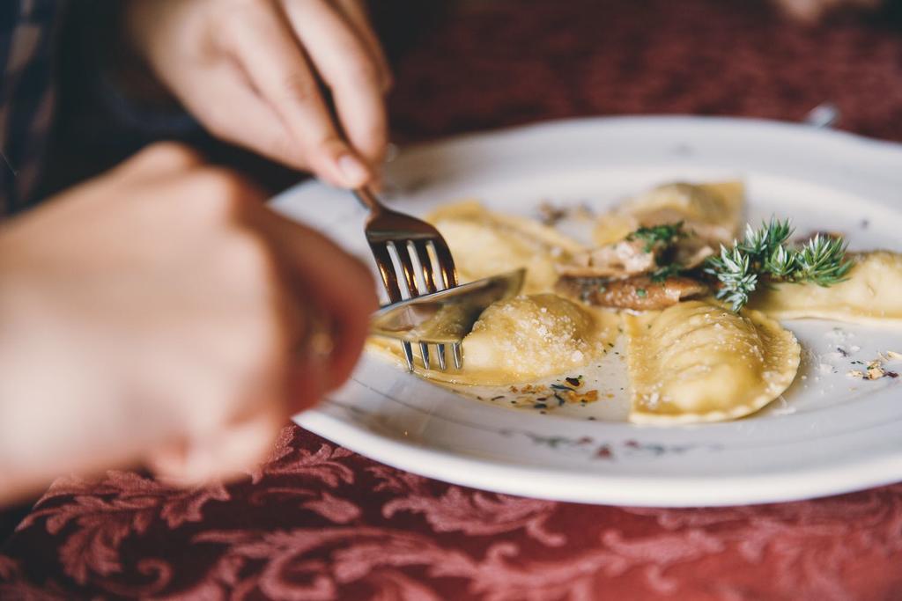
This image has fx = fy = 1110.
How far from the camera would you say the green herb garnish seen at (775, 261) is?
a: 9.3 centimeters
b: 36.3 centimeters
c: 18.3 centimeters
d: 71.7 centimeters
b
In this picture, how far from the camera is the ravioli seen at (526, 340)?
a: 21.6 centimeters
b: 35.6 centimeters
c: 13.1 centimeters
b
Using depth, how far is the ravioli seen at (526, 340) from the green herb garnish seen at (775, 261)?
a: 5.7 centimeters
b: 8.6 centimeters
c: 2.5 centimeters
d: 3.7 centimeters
b
